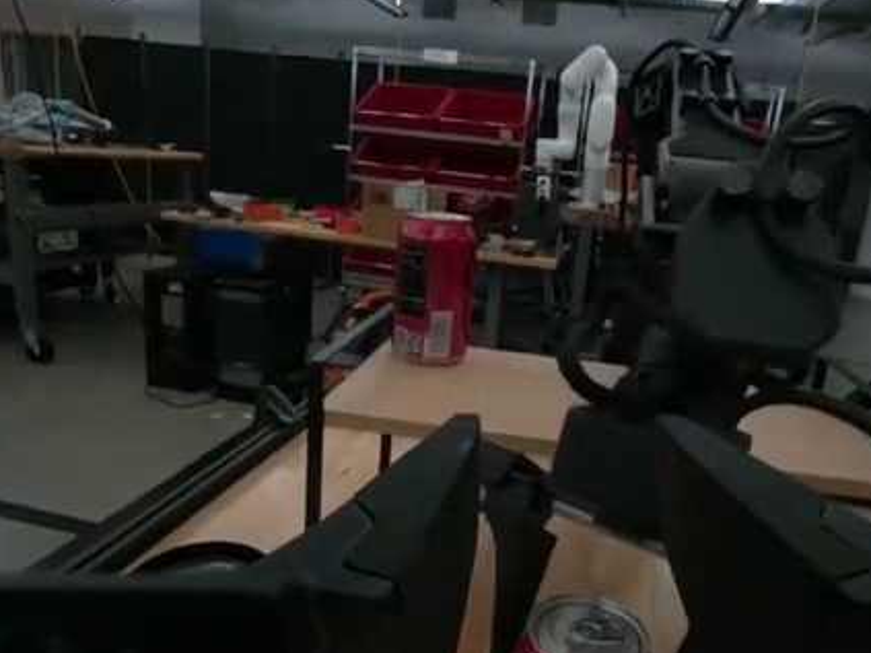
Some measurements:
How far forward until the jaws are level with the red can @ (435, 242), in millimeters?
434 millimeters.

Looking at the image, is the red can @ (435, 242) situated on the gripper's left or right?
Left.

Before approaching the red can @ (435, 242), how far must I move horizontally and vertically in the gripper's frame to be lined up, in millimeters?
73 millimeters to the left / 59 millimeters down.

